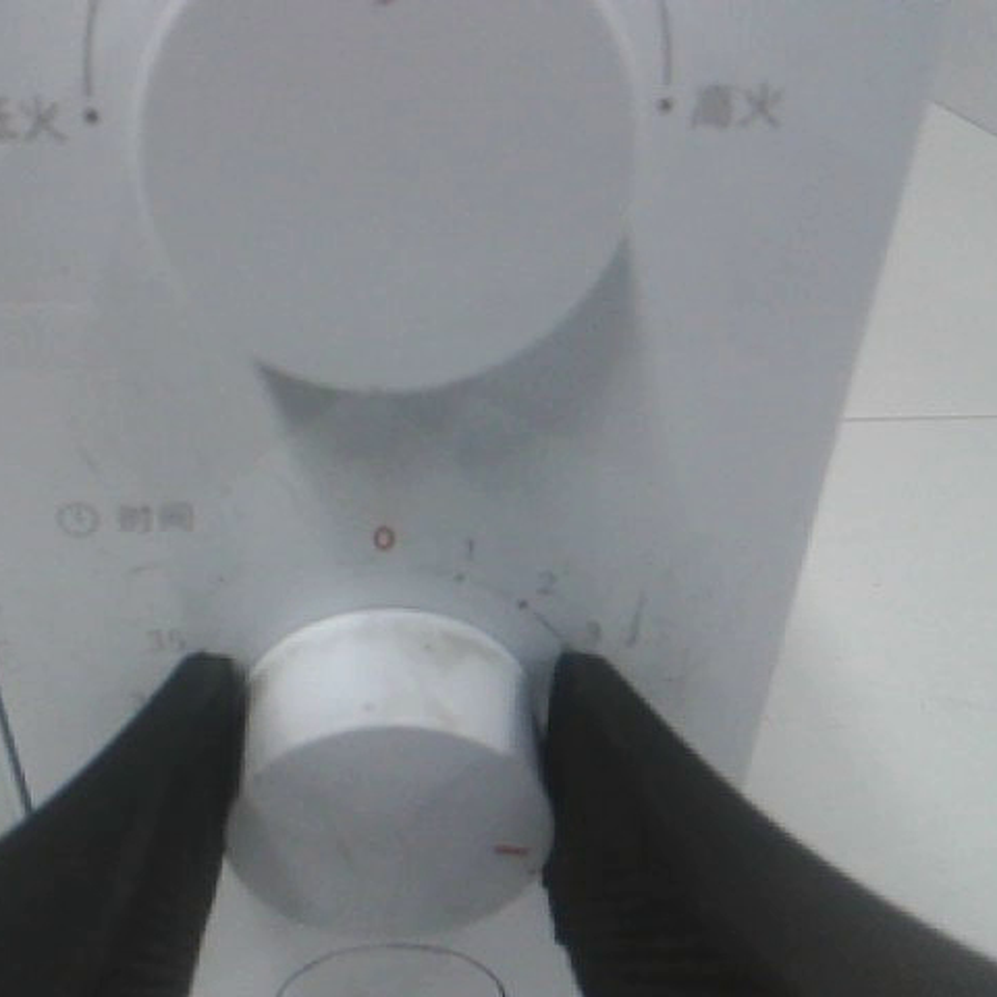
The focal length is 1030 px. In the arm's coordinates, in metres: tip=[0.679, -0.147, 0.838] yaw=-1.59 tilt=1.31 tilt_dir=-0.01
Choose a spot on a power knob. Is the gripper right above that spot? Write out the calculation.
Power knob: pixel (381, 177)
Going straight down, the gripper lands at: (389, 728)
Offset right in the picture ≈ -0.001 m
Offset up in the picture ≈ -0.006 m (measured parallel to the ground, though from here the point appears above the landing spot)
Picture right, in the arm's axes = (cos(yaw), sin(yaw)) = (cos(-1.59), sin(-1.59)) = (-0.019, -1.000)
Picture up, in the arm's axes = (-sin(yaw), cos(yaw)) = (1.000, -0.019)
Move = offset right * picture right + offset up * picture up = -0.001 * (-0.019, -1.000) + (-0.006) * (1.000, -0.019) = (-0.006, 0.001) m
Target = tip + move = (0.679, -0.147) + (-0.006, 0.001) = (0.673, -0.146) m
Distance to move = sqrt((-0.006)^2 + 0.001^2) = 0.006 m
Lined up (within 0.02 m)? 0.006 < 0.02, so yes
